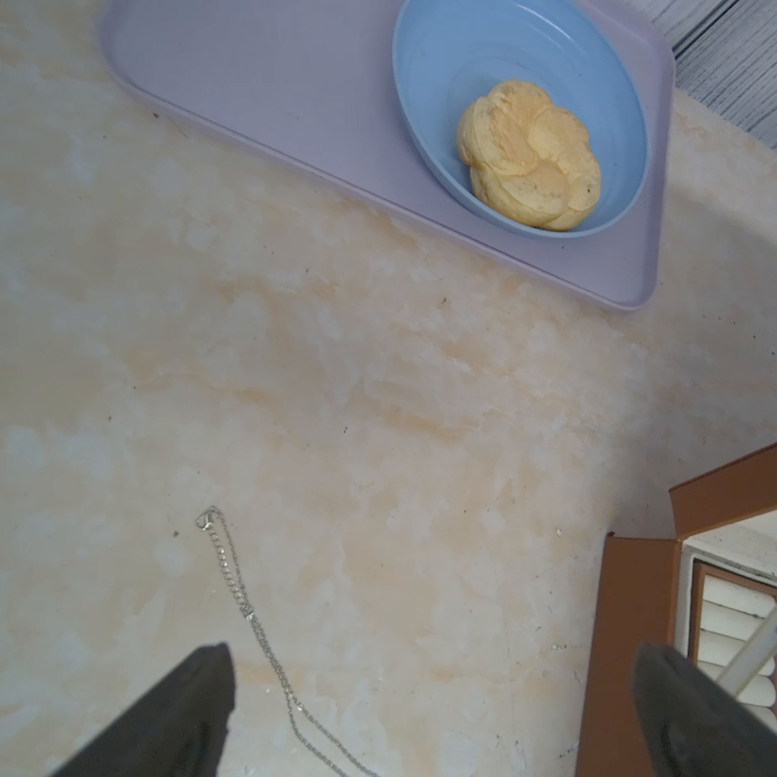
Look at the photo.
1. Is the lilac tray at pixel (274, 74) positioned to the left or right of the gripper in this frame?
left
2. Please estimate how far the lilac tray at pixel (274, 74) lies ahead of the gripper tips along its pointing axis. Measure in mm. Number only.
264
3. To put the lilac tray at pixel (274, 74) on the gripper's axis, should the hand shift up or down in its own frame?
up
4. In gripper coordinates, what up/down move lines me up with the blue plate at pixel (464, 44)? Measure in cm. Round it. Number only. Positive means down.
-17
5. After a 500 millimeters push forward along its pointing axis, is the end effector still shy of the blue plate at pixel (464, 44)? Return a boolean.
false
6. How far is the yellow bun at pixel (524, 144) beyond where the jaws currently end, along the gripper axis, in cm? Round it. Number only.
25
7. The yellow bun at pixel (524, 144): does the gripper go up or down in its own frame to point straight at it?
up
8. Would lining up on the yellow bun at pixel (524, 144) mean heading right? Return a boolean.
true
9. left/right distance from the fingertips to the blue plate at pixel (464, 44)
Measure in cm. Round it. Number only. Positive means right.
3
